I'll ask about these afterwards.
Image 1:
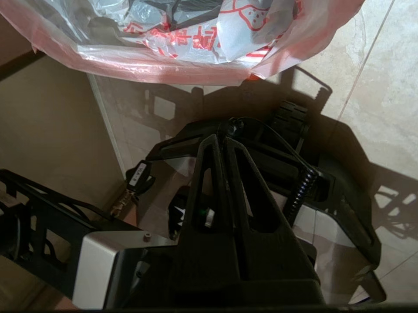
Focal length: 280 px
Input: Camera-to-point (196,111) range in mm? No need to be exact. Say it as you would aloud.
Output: Six hundred eighty-nine millimetres.
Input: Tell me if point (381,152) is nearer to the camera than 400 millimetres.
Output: No.
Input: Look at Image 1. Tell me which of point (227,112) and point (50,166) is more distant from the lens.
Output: Point (50,166).
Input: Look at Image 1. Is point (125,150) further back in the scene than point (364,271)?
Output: Yes.
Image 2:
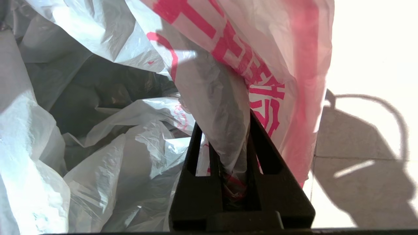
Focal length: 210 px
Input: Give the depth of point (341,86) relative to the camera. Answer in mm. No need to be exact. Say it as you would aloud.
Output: Two hundred seventy-six millimetres.
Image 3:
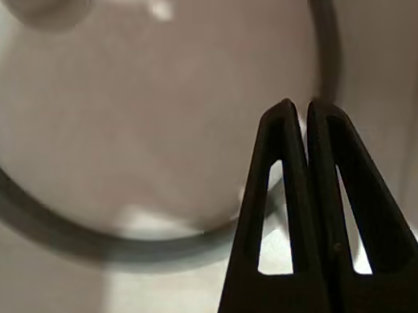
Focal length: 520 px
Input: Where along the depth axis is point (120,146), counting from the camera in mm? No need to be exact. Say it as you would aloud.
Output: Three hundred twenty-seven millimetres.
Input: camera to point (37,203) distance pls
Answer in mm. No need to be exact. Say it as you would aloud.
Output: Three hundred fifty-two millimetres.
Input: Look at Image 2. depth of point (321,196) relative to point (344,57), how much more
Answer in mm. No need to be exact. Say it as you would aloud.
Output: Sixty-four millimetres.
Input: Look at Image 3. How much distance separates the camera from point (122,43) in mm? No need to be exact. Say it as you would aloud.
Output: Three hundred three millimetres.
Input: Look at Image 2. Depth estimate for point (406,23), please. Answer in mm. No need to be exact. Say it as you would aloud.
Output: Two hundred thirty-six millimetres.
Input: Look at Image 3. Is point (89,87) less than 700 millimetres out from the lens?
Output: Yes.
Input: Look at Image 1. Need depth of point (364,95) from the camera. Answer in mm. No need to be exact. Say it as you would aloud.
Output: Four hundred eighty-eight millimetres.
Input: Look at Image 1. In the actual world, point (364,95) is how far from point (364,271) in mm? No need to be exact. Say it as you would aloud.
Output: Two hundred ninety-three millimetres.
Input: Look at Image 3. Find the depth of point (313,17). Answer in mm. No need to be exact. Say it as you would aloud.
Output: Two hundred seventy-nine millimetres.
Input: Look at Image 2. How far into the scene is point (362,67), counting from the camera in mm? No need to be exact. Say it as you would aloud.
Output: Two hundred sixty-two millimetres.
